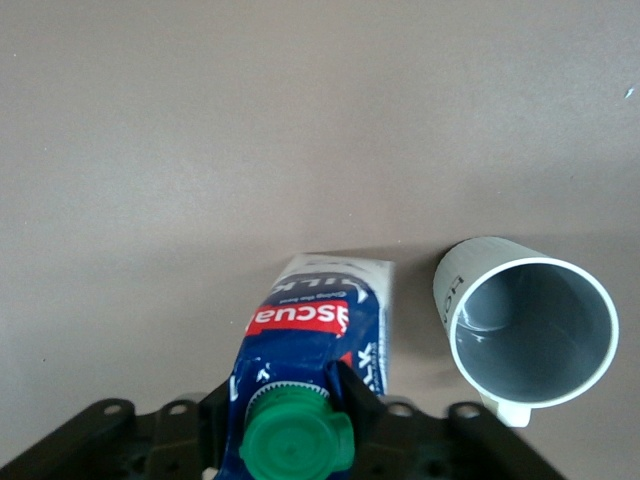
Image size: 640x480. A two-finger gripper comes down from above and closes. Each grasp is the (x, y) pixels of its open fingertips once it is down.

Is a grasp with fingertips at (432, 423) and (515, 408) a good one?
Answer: No

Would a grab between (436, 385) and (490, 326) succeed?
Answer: Yes

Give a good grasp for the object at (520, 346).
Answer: [[444, 364], [510, 231]]

